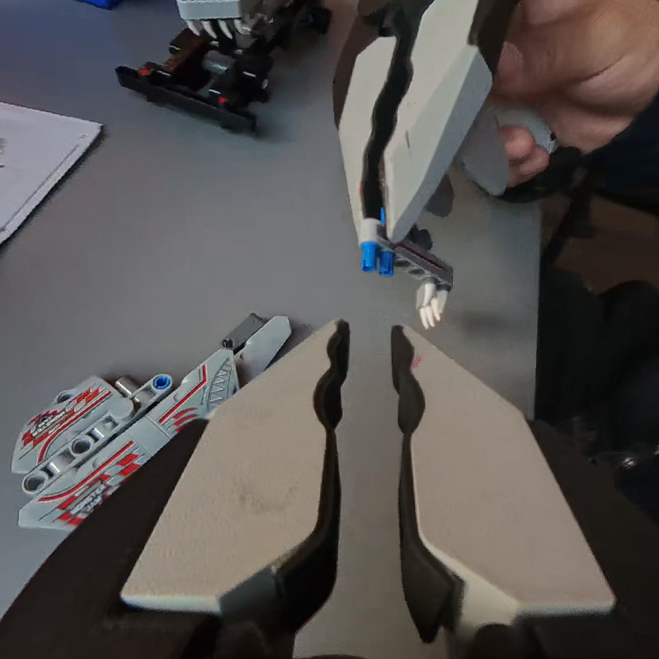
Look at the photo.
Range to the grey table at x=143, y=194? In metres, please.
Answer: About 0.265m.
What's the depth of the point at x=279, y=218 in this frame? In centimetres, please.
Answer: About 26.1cm.
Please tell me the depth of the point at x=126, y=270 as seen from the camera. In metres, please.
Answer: About 0.233m.
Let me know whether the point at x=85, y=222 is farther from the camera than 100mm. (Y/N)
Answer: Y.
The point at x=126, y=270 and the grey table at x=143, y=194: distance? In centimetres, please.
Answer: About 5.3cm.
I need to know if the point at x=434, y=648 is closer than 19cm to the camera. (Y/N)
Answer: Y.
